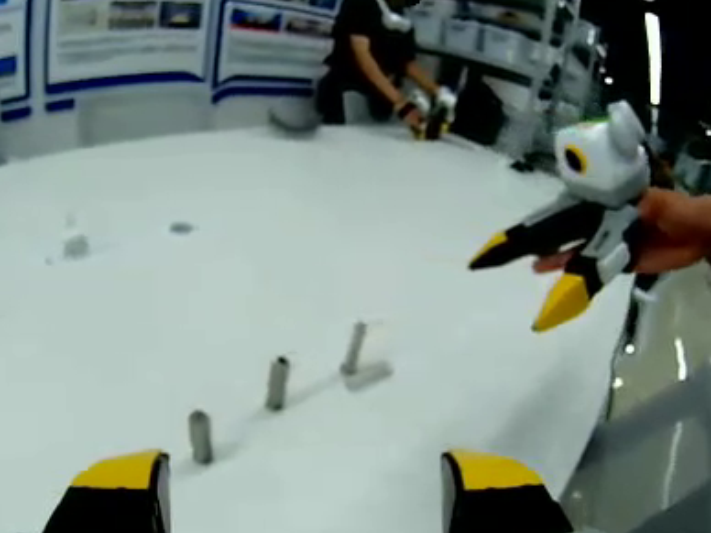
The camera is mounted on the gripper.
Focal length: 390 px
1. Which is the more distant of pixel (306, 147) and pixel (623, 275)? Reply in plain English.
Pixel (306, 147) is further away.
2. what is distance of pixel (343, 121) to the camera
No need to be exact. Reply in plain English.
Around 154 centimetres.
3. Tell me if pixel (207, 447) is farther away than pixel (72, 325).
no
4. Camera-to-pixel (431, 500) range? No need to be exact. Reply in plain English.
Approximately 27 centimetres.
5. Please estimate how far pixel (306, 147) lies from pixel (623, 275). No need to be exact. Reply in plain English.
The distance is about 92 centimetres.
